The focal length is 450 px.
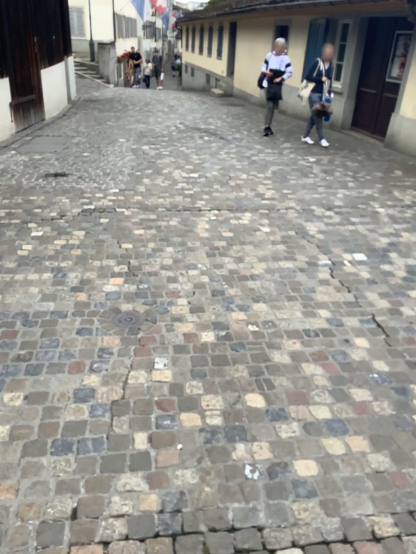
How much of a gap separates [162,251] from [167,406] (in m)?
1.72

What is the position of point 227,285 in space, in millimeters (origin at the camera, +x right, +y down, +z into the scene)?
(140, 101, 3113)

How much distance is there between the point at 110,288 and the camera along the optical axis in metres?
3.00

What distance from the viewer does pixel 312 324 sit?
9.01 ft

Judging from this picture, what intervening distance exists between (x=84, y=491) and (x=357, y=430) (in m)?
1.17

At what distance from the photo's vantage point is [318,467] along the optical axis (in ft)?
5.92

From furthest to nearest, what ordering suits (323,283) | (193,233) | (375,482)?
(193,233)
(323,283)
(375,482)

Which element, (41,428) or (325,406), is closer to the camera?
(41,428)

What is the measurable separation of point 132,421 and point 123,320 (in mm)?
809

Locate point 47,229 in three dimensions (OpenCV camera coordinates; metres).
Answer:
(-1.36, -0.35, 3.85)

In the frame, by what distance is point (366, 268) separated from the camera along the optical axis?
11.4 feet

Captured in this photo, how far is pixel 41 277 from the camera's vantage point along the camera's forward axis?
3.09 m

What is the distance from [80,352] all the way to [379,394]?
1.53 meters

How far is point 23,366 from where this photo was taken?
2.24 m

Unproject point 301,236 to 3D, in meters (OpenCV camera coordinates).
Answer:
(0.83, -0.31, 4.01)

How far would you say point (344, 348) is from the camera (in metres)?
2.55

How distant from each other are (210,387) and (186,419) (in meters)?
0.25

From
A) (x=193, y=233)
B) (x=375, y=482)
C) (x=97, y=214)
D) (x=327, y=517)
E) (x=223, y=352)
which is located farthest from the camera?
(x=97, y=214)

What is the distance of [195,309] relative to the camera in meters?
2.81

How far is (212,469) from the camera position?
1.76 m

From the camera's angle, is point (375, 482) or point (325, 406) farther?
point (325, 406)

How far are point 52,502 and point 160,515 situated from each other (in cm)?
38
